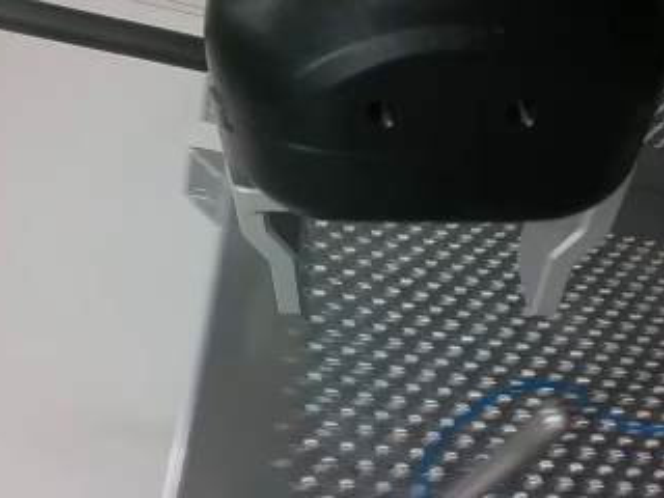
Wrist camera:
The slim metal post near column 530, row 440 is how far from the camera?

0.36m, roughly.

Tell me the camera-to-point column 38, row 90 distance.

About 0.50m from the camera.

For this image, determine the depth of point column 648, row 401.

It's 0.41m away.

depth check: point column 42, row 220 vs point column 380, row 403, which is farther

It would be point column 42, row 220.

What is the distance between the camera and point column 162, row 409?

It's roughly 0.35m from the lens.

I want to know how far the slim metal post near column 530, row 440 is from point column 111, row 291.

It comes to 0.27m.

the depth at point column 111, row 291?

I'd estimate 0.40m.

